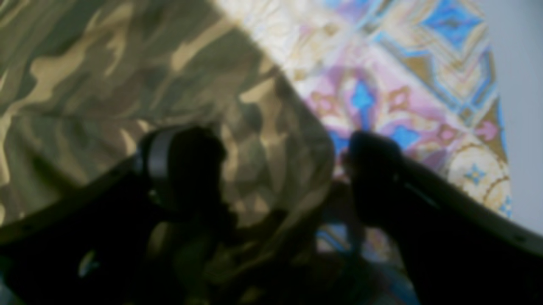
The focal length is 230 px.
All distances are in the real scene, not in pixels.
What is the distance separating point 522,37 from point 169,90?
20.4 cm

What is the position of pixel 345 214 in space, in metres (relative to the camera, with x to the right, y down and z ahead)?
(0.032, 0.027, 0.100)

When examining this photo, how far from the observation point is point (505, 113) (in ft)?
0.439

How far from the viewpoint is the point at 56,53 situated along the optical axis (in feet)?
0.334

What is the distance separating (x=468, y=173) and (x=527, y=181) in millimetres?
37

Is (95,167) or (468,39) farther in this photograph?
(468,39)

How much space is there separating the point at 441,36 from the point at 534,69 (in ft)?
0.204

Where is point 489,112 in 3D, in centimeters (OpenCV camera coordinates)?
(12.6, -2.3, 13.3)

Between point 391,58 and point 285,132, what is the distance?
8.2cm

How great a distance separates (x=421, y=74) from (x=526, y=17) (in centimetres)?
8.1

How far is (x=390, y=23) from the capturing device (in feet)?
0.433

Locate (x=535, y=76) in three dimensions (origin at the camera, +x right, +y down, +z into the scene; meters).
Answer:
(0.158, -0.046, 0.136)

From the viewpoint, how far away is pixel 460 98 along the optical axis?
133mm

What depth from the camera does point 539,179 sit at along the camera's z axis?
133mm

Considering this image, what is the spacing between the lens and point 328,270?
9.9cm

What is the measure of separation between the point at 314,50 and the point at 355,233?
97 millimetres

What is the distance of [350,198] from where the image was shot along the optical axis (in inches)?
3.92

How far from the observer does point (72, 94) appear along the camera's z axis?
0.336 feet

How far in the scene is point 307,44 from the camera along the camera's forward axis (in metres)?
0.129
